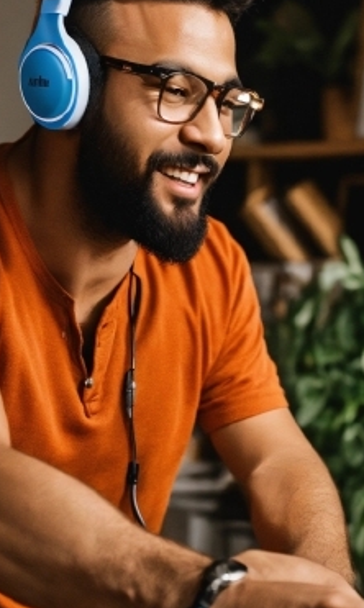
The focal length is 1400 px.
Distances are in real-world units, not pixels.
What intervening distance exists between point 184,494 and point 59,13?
2009mm

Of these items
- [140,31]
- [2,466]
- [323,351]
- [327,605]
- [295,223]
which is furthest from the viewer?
[295,223]

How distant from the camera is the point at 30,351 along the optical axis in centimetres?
171

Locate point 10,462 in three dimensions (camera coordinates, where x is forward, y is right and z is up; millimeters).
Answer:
(1347, -165, -153)

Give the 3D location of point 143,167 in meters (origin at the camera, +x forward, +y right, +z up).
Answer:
(1.80, -0.05, 0.17)

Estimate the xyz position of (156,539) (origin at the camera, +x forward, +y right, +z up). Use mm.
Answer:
(1255, -23, -213)

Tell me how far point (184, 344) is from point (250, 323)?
16cm

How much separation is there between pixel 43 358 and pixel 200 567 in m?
0.60

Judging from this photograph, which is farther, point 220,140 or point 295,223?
point 295,223

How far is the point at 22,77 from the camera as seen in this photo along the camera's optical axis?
1743 mm

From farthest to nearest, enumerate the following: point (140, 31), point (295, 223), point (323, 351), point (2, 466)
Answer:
point (295, 223) > point (323, 351) > point (140, 31) > point (2, 466)

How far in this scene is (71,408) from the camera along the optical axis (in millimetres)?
1754

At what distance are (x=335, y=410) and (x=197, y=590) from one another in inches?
82.5

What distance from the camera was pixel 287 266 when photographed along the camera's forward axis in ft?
12.2

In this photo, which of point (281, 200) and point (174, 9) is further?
point (281, 200)

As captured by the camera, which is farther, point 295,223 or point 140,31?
point 295,223

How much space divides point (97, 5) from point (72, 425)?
0.52 m

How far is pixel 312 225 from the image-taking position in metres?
3.78

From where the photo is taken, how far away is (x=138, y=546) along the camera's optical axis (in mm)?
1246

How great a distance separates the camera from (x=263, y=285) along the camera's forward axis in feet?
12.4

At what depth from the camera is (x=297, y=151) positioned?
12.3 feet

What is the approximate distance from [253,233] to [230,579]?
9.53ft

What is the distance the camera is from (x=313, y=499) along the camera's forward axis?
70.9 inches
